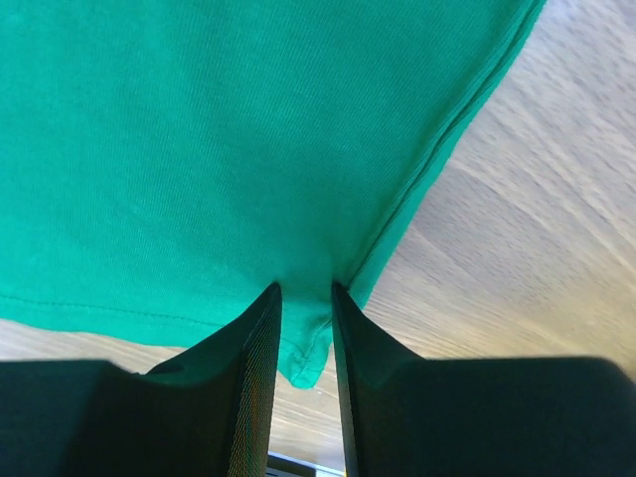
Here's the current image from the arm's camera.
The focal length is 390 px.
Is the distance from the camera to point x=498, y=265 greater than the distance to the cloth at pixel x=200, y=149? True or false?
True.
Is the distance from the camera to point x=55, y=170 greater than the distance to point x=348, y=66? True or false?
True.
Is the distance from the camera to point x=387, y=111 greater than the distance to point x=214, y=204? True or false?
False.
Is the distance from the camera to point x=72, y=243 greater than the distance to point x=131, y=299? True or false?
False.
Distance from point x=214, y=204 to the cloth at pixel x=200, y=149?
Around 1.9 centimetres.
How far do you reckon point x=131, y=299 is from point x=387, y=111?
Around 12.6 centimetres.
